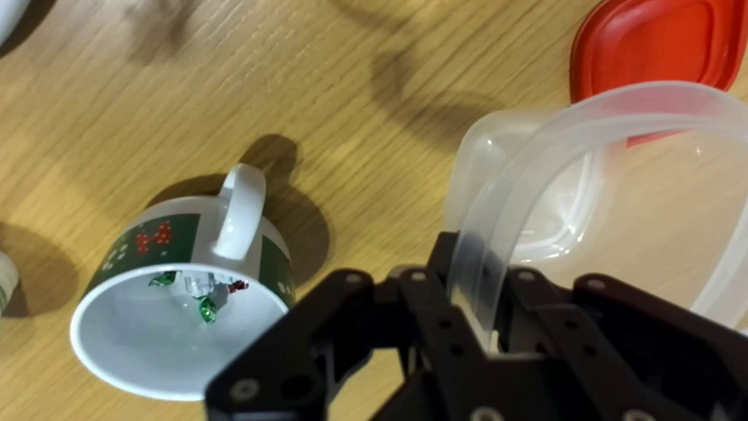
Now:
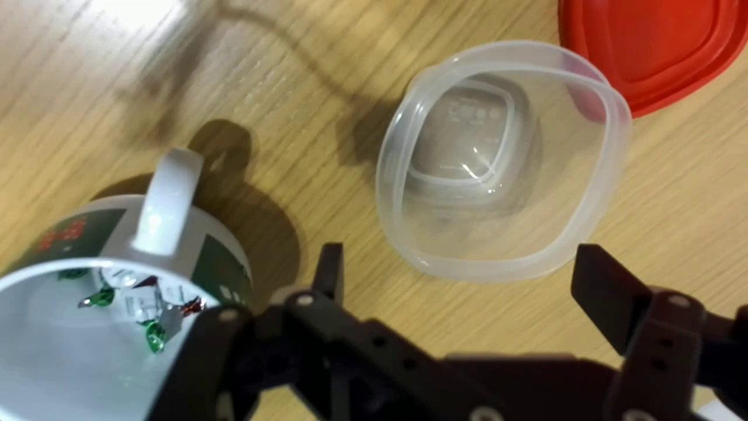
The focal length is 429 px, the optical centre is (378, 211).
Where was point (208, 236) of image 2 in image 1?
[263, 237]
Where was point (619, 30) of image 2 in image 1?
[622, 72]
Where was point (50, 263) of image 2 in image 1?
[155, 265]
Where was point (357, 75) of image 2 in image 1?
[393, 102]
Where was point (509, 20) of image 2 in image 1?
[528, 61]
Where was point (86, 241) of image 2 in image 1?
[177, 247]
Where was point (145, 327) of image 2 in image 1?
[199, 301]
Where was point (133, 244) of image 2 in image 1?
[214, 251]
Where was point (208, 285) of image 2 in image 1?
[270, 283]
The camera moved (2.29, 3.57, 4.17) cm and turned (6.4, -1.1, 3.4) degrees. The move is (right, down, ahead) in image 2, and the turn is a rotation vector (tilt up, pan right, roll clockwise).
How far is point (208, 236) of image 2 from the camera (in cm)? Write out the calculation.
In image 1: (263, 237)
Lens distortion: small
Corrected for the turn = (263, 237) rotated by (-6.4, 1.1, -3.4) degrees = (273, 292)
Disparity in x = 273 - 208 = 65 px
Pixels from centre = 273 - 378 = -105 px
Depth = (focal length · move right - pixels from centre · move ahead) / disparity = (429 · 2.29 - (-105) · 4.17) / 65 = (982.41 - (-437.85)) / 65 = 1420.26 / 65 = 21.9 cm
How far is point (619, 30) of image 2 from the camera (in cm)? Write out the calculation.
In image 1: (622, 72)
Lens distortion: small
Corrected for the turn = (622, 72) rotated by (-6.4, 1.1, -3.4) degrees = (618, 108)
Disparity in y = 108 - 30 = 78 px
Pixels from centre = 108 - 211 = -103 px
Depth = (focal length · move down - pixels from centre · move ahead) / disparity = (429 · 3.57 - (-103) · 4.17) / 78 = (1531.53 - (-429.51)) / 78 = 1961.04 / 78 = 25.1 cm
